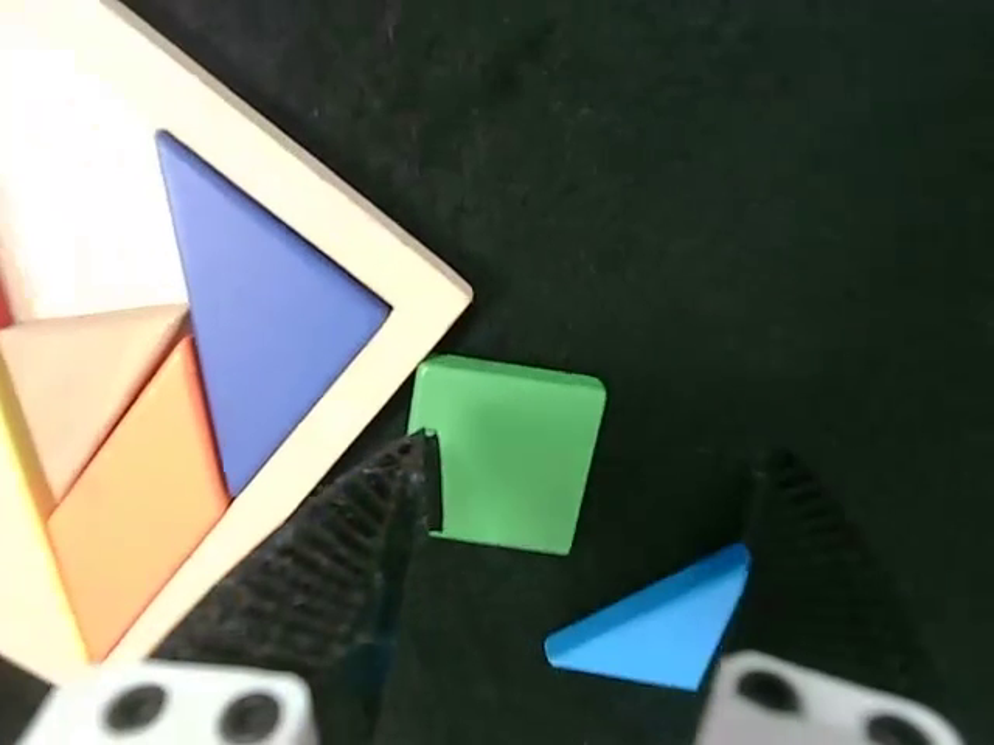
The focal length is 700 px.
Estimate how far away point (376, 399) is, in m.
0.132
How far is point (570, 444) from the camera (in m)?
0.133
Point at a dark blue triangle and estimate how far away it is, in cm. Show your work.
Position in the image: (266, 326)
Endpoints: (191, 315), (360, 282)
Span in the image = √((360 − 191)² + (315 − 282)²) = 172 px
True span ≈ 3.1 cm
Depth = focal length × true span / span in the image = 700 × 3.1 / 172 = 12.6 cm
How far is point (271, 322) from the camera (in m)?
0.126
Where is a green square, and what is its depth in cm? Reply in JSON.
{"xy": [505, 450], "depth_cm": 13.3}
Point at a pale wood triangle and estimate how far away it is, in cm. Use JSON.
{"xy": [87, 381], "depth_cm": 13.2}
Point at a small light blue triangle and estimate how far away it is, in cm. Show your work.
Position in the image: (651, 623)
Endpoints: (640, 590), (691, 692)
Span in the image = √((691 − 640)² + (692 − 590)²) = 114 px
True span ≈ 2.6 cm
Depth = focal length × true span / span in the image = 700 × 2.6 / 114 = 16.0 cm
